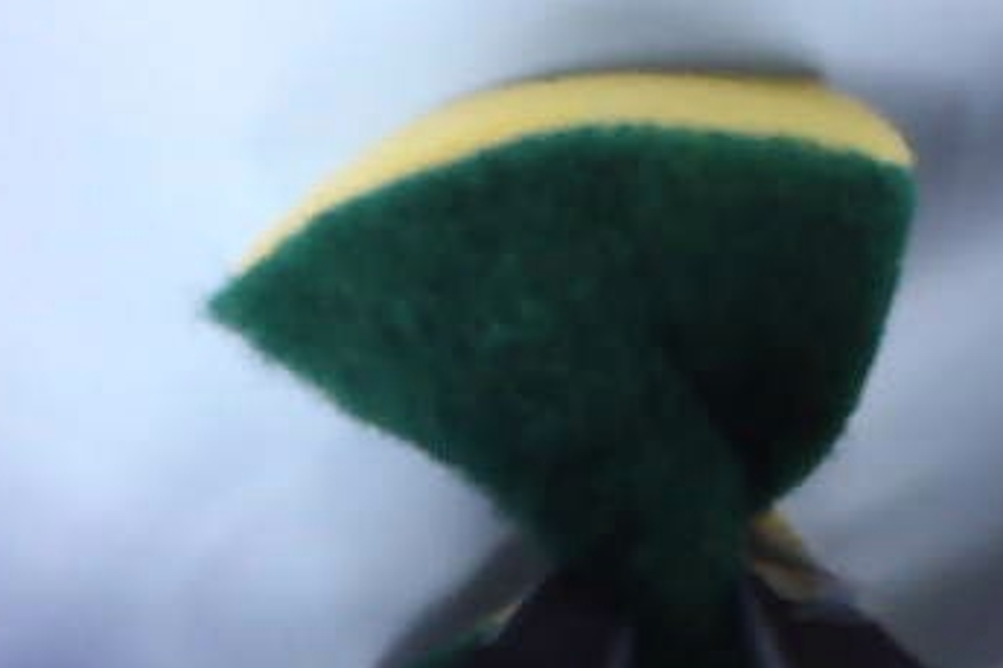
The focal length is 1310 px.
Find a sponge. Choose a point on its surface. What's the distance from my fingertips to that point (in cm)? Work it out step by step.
Where the fingertips would meet: at (683, 527), depth ~ 13.4 cm
Sponge: at (607, 290), depth ~ 12.2 cm
Ahead = object depth - fingertip depth = 12.2 - 13.4 = -1.2 cm
Right of the fingertips ~ -0.7 cm
Down from the fingertips ~ -2.4 cm
Distance = sqrt(ahead**2 + right**2 + down**2) = sqrt((-1.2)**2 + (-0.7)**2 + (-2.4)**2) = 2.8 cm
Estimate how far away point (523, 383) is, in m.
0.119
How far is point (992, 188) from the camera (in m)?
0.157
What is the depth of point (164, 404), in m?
0.159
